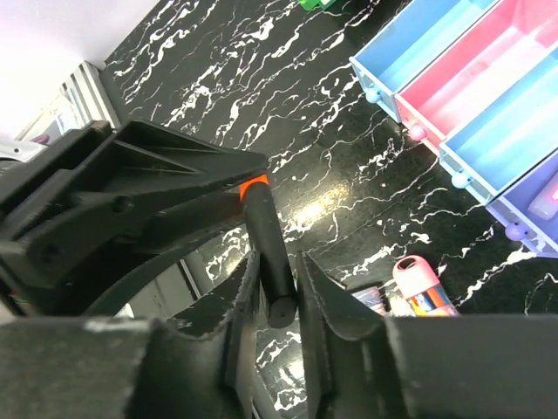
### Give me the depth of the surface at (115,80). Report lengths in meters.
0.683

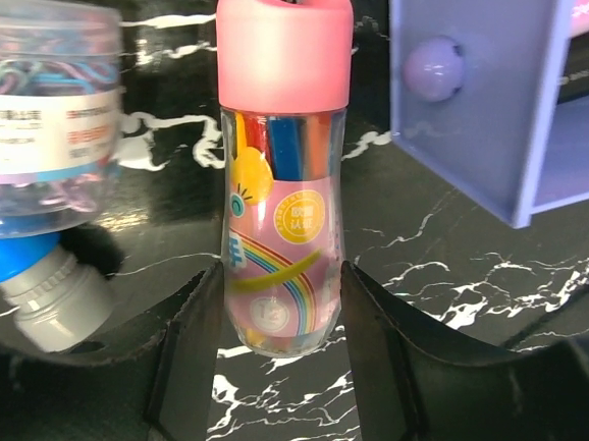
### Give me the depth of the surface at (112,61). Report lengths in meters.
0.104

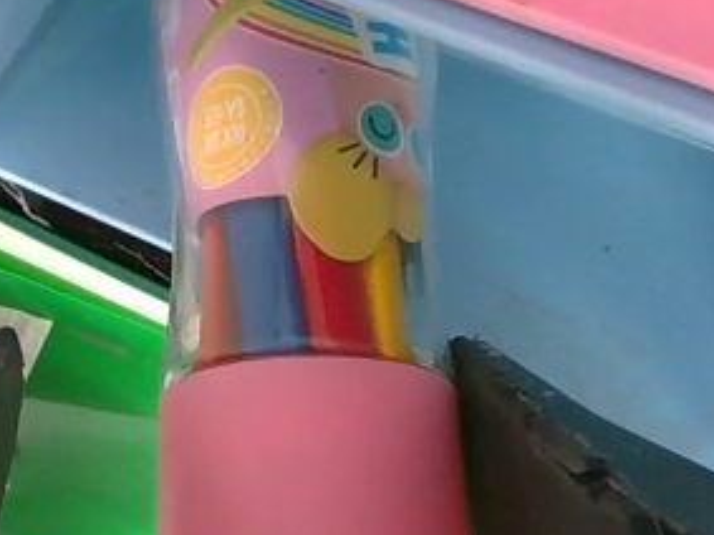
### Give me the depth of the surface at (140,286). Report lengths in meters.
0.329

